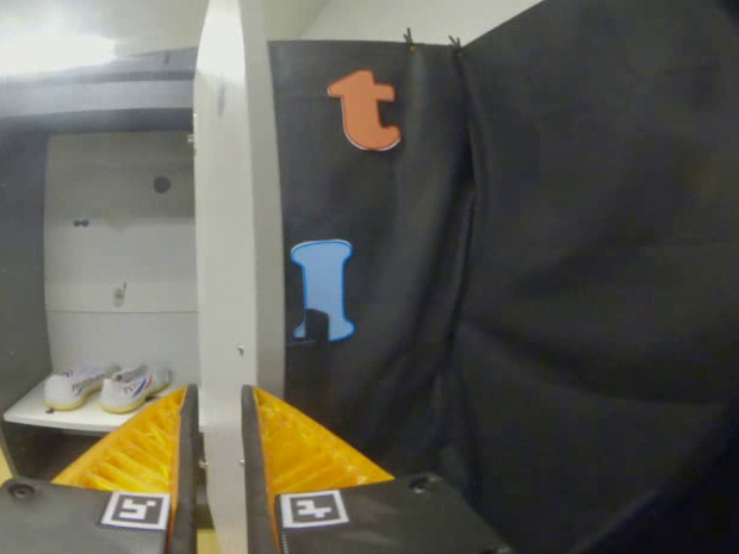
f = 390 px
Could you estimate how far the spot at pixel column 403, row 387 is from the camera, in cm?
102.7 centimeters
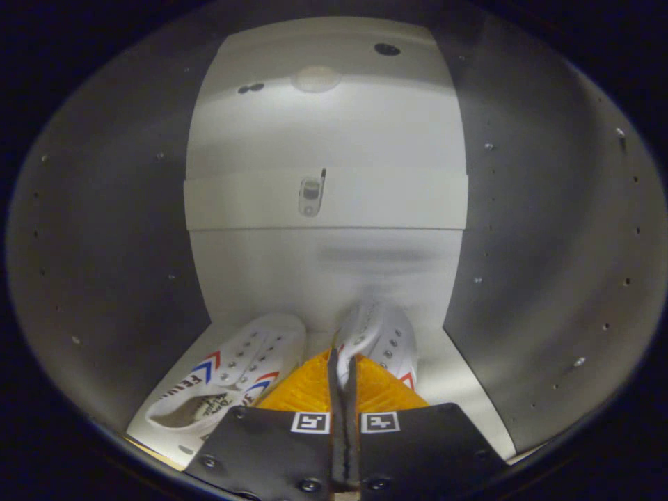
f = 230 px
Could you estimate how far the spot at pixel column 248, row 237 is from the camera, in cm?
25.4 centimeters
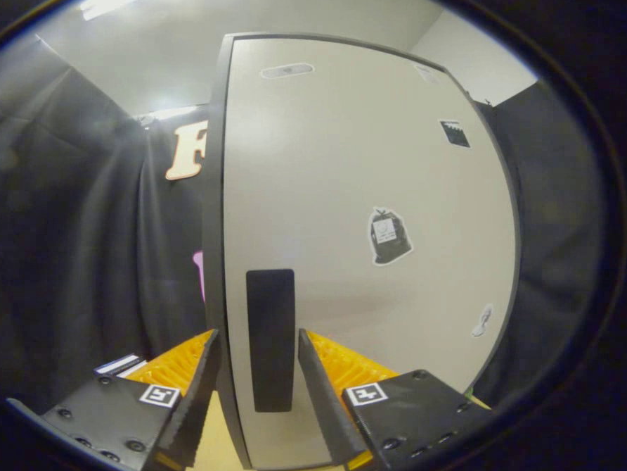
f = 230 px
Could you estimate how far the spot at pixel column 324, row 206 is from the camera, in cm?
17.7 centimeters
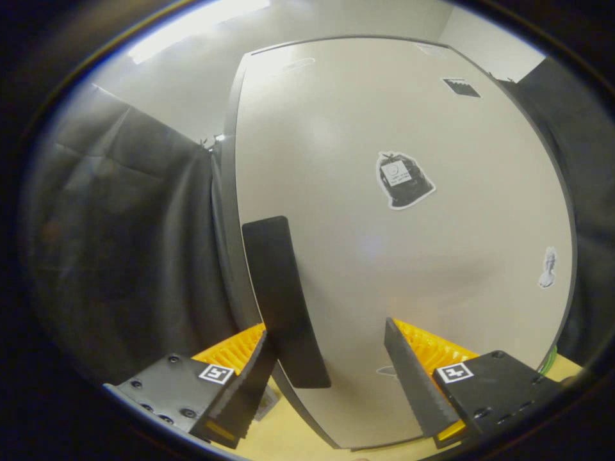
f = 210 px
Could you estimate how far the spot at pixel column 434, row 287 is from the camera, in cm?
13.5 centimeters
